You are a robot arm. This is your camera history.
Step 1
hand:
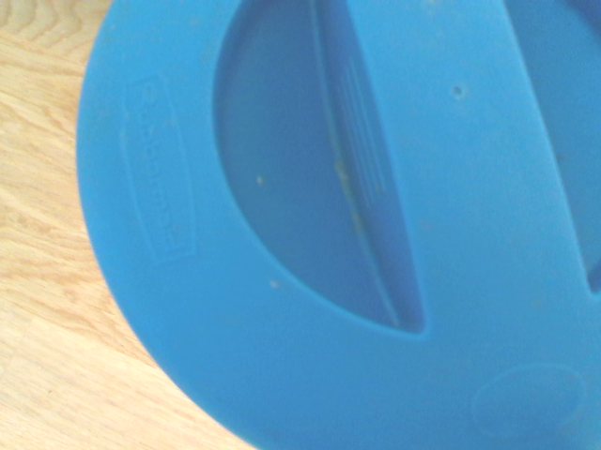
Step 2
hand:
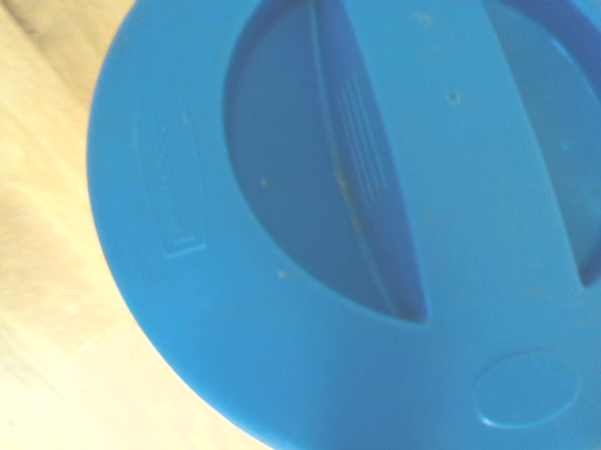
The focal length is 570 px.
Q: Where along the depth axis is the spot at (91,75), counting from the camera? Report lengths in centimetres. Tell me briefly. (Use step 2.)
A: Approximately 29.5 cm.
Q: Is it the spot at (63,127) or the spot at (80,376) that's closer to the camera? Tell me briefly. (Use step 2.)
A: That would be the spot at (63,127).
